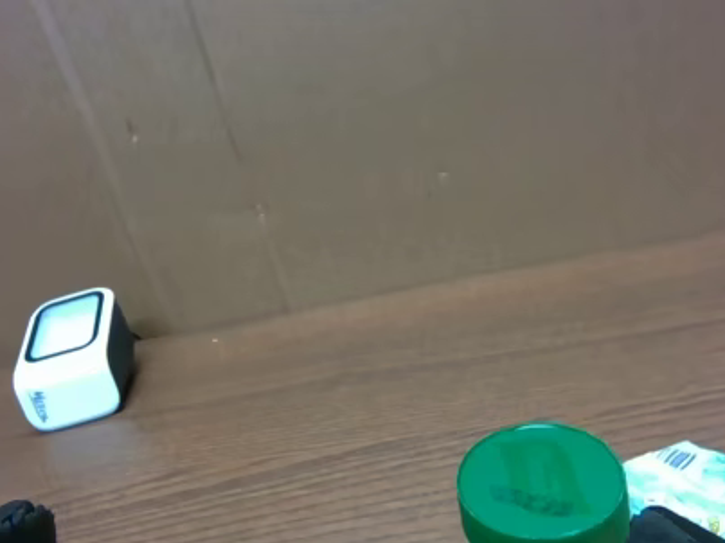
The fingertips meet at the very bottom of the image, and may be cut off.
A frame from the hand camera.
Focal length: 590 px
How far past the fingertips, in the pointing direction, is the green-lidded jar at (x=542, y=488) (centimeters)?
approx. 10.7 cm
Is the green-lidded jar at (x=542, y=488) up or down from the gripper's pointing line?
down
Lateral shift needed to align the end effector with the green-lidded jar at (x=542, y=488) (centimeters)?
7.3 cm to the right
